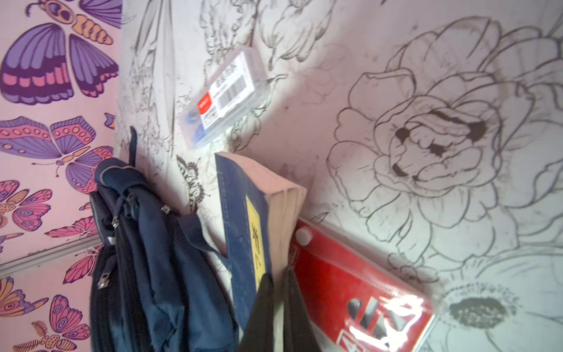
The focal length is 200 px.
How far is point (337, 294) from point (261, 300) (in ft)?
0.303

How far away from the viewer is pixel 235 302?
206 mm

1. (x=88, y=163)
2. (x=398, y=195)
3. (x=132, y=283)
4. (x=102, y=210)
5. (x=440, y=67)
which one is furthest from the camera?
(x=88, y=163)

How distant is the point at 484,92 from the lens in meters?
0.087

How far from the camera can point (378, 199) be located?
4.81 inches

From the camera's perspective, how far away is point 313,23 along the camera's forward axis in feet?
0.426

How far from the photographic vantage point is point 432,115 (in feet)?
0.327

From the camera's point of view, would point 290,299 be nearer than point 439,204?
Yes

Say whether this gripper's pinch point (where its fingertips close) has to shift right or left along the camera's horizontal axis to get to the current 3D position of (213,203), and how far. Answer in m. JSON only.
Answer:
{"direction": "left", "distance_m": 0.077}

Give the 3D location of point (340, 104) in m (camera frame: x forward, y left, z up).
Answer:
(0.127, -0.041, 0.040)

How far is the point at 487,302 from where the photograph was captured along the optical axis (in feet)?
0.321

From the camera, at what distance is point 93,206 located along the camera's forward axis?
401 mm

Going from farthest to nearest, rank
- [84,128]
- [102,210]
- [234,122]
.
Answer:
[84,128] → [102,210] → [234,122]

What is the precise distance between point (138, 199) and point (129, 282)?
106 millimetres

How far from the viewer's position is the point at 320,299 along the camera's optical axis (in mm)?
154

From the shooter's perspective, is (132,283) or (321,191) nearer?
(321,191)

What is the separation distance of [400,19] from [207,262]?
1.012ft

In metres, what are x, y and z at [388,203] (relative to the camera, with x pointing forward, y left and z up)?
(0.119, -0.068, -0.018)

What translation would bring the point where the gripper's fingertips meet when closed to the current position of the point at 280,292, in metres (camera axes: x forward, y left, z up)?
(-0.009, -0.003, 0.002)

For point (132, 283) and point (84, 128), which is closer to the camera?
point (132, 283)

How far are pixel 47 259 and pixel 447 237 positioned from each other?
1.127 meters

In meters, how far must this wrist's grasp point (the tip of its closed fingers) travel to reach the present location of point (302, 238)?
0.065

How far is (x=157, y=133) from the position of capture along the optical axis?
0.316 m

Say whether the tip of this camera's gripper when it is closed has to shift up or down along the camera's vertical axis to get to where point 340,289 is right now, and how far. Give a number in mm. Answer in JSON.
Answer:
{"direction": "down", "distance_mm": 28}

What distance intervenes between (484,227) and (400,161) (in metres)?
0.045

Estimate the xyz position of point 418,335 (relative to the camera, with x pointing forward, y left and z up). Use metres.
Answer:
(0.114, -0.082, -0.088)

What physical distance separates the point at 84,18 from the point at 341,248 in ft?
1.680
